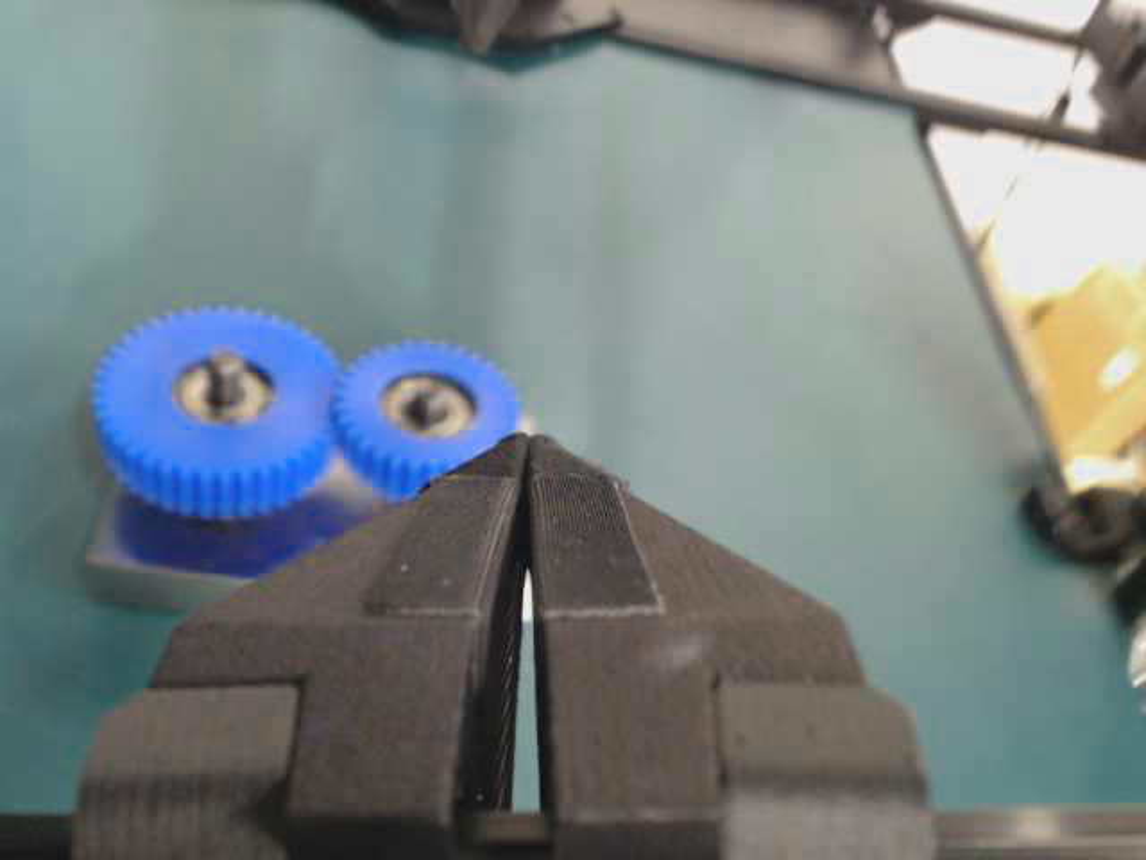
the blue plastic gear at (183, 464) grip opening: 7.7cm
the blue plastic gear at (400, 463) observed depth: 37.6cm
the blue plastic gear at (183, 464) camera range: 36.8cm
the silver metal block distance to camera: 39.3cm
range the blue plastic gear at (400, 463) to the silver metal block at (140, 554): 9.9cm
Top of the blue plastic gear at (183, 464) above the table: 6.8cm
